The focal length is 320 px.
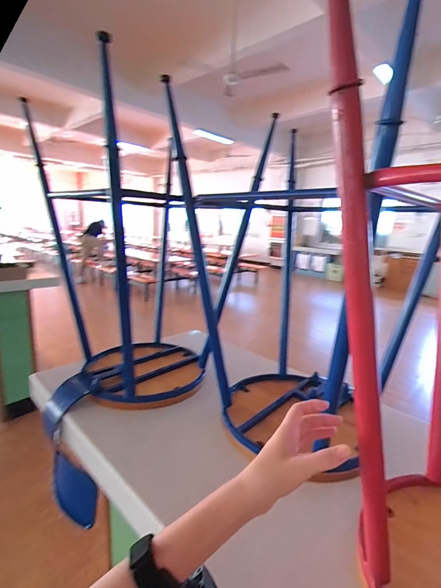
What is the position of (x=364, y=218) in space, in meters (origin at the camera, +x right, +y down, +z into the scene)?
(0.131, -0.068, 0.286)

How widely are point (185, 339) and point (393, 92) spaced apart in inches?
36.68

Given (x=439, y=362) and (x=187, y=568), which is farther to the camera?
(x=439, y=362)

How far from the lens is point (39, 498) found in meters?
1.51

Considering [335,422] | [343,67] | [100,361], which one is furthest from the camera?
[100,361]

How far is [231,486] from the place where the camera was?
303 mm

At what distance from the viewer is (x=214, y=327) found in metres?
0.70

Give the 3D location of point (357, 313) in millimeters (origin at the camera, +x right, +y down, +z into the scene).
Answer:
(133, 19, 308)

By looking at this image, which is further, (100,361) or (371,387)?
(100,361)

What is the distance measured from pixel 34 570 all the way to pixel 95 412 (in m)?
1.13

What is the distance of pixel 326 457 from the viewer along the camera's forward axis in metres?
0.30

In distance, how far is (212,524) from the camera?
29.3cm

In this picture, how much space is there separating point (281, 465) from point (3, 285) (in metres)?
1.85

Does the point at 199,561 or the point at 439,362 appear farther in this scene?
the point at 439,362

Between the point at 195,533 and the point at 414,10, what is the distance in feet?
1.74

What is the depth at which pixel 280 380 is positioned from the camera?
841 millimetres

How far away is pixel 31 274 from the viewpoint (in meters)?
1.78

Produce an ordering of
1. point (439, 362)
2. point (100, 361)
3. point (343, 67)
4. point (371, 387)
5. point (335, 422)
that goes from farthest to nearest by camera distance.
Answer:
point (100, 361) > point (439, 362) > point (335, 422) > point (371, 387) > point (343, 67)

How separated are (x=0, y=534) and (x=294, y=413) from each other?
1683mm

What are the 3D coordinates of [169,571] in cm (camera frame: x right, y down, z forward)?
(-4.6, 24.9, 28.5)

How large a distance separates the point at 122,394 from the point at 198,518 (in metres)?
0.48

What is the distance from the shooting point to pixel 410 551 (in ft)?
1.39

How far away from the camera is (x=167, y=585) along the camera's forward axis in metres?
0.28
